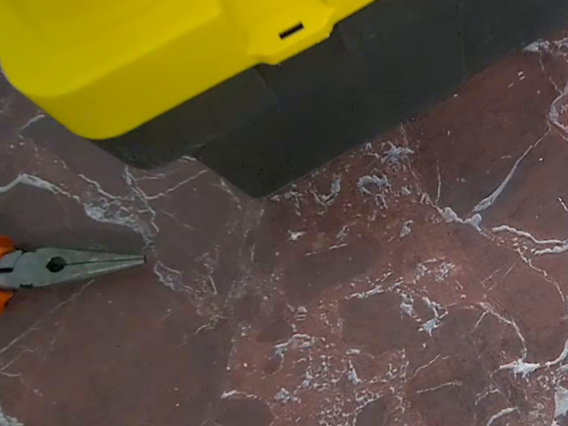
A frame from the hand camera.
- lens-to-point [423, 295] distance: 28.9 cm.
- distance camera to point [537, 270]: 27.3 cm.
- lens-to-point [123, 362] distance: 33.2 cm.
